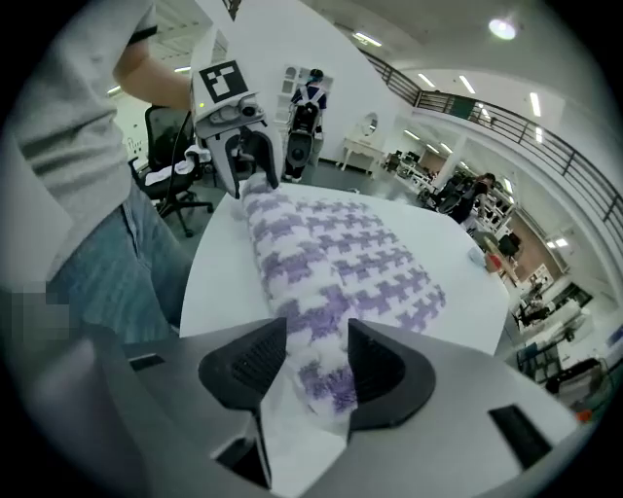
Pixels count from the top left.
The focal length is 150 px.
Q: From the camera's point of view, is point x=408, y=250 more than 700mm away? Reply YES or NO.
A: NO.
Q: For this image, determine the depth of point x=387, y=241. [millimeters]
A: Approx. 299mm.
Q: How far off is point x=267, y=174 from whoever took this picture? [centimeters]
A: Approx. 22.1cm.
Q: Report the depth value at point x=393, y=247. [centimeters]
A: Approx. 29.0cm.
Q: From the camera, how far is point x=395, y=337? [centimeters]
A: Approx. 7.3cm.
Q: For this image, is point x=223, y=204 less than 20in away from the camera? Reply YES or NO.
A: YES.
